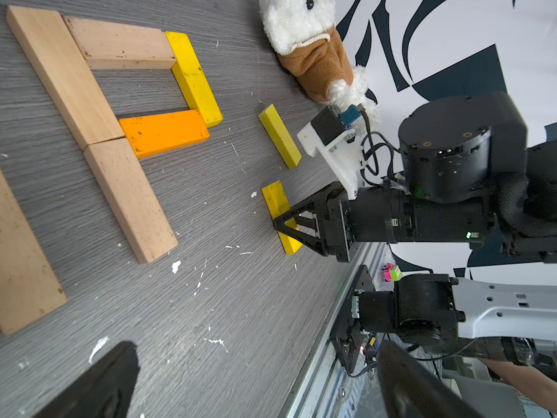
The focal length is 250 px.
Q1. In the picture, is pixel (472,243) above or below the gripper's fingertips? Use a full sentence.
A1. Pixel (472,243) appears above the gripper's fingertips in the picture.

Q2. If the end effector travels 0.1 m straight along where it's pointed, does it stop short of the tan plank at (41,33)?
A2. Yes

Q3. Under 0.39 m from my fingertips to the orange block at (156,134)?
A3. Yes

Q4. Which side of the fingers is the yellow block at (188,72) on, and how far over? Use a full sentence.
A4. For the fingers to line up with the yellow block at (188,72), the hand should shift 0.064 m left.

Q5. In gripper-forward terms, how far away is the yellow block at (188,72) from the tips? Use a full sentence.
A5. Along the gripper's pointing direction, the yellow block at (188,72) lies ahead of the fingertips by 0.233 m.

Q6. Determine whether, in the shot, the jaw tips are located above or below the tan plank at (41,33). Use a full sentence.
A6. In the shot, the jaw tips are below the tan plank at (41,33).

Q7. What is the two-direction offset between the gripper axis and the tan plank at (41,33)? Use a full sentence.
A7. Centering the claw on the tan plank at (41,33) means moving it 0.140 m left and 0.114 m up.

